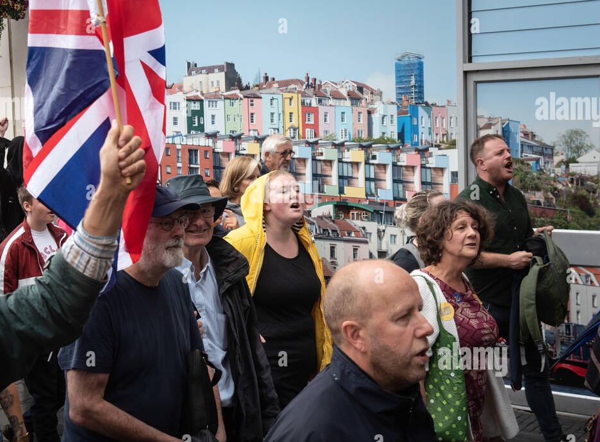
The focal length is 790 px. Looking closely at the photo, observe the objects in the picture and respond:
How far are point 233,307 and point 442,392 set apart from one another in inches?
50.9

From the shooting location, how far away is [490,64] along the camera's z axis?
7491 mm

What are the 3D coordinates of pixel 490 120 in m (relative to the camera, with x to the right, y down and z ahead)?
(1.85, -0.98, 7.67)

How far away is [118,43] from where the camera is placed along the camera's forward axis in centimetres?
322

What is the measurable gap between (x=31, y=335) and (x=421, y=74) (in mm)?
6280

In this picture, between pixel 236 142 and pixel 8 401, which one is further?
pixel 236 142

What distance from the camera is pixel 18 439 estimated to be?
4.28m

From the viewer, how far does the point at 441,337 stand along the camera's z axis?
406 cm

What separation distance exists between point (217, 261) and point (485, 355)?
63.8 inches

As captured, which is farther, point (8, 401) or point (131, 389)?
point (8, 401)

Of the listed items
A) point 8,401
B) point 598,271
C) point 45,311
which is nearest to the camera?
point 45,311

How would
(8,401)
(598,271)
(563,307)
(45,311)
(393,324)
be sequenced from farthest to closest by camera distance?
(598,271) → (563,307) → (8,401) → (393,324) → (45,311)

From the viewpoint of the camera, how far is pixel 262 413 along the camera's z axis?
4.63 m

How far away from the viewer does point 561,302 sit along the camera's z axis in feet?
19.4

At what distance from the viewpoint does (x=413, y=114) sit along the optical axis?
7.99 metres

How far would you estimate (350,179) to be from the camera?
8459 mm

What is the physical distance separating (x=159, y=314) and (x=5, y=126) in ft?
22.3

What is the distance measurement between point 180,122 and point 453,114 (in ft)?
11.5

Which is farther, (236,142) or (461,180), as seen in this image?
(236,142)

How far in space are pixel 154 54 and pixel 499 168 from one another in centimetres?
368

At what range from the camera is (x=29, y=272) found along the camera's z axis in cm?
583

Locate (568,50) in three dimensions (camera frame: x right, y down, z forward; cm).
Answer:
(243, -154, 718)

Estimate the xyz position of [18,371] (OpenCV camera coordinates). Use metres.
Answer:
(-0.82, 0.44, 2.27)
